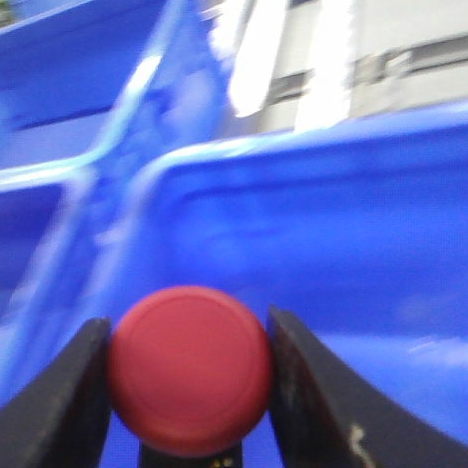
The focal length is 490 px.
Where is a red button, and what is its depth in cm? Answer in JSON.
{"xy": [190, 368], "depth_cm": 9.9}
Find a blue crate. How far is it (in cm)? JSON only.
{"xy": [360, 226], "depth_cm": 33.0}
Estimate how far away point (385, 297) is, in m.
0.372
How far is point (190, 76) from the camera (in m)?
0.528
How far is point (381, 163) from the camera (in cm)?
28.5
